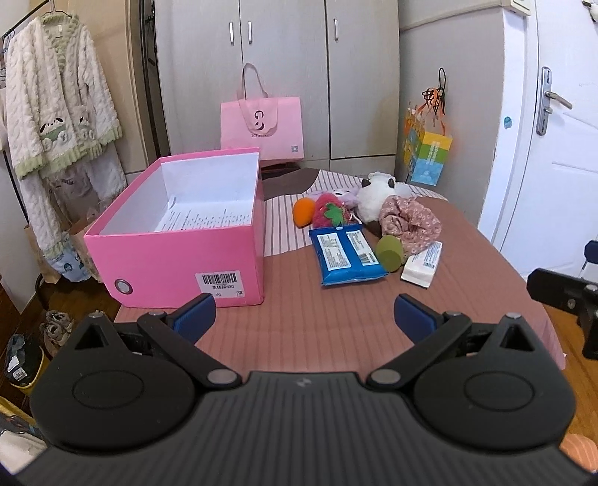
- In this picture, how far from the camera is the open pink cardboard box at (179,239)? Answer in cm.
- Maybe 25.6 cm.
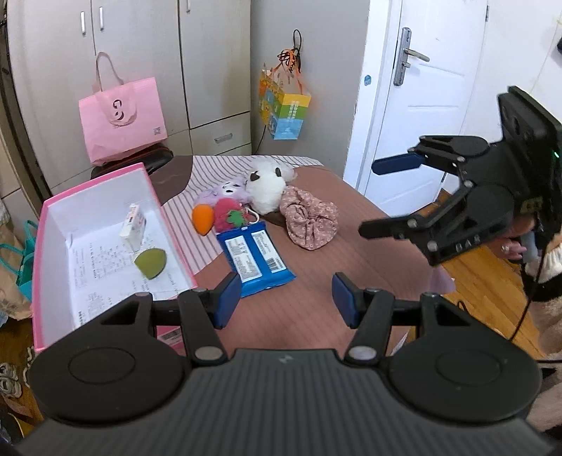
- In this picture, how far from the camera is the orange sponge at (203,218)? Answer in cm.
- Maybe 42.3 cm.
